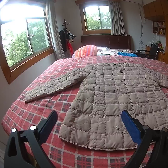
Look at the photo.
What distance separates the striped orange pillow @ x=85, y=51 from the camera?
1.55 metres.
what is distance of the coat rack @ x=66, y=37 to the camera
2.05 metres.
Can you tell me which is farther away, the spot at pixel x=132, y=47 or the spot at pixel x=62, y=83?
The spot at pixel x=132, y=47.
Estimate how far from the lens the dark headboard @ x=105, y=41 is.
2.39 metres.
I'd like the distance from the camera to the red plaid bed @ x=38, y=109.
0.32 metres.
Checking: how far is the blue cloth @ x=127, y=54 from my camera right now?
1.62 metres.
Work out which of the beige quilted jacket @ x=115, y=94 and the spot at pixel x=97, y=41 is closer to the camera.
The beige quilted jacket @ x=115, y=94.
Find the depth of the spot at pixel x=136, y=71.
0.45 metres.
